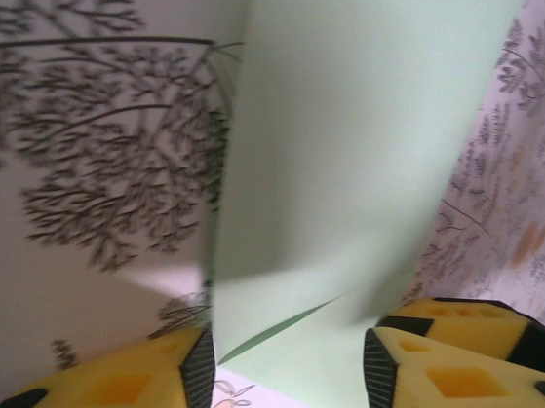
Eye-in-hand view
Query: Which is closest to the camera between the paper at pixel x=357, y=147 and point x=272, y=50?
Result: point x=272, y=50
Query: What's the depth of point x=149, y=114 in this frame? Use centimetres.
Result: approximately 6.9 centimetres
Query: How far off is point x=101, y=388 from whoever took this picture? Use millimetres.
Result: approximately 70 millimetres
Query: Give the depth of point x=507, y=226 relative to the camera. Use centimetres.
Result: approximately 22.9 centimetres
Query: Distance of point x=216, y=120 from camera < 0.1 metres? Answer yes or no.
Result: yes
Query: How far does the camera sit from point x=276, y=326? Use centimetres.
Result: approximately 11.5 centimetres
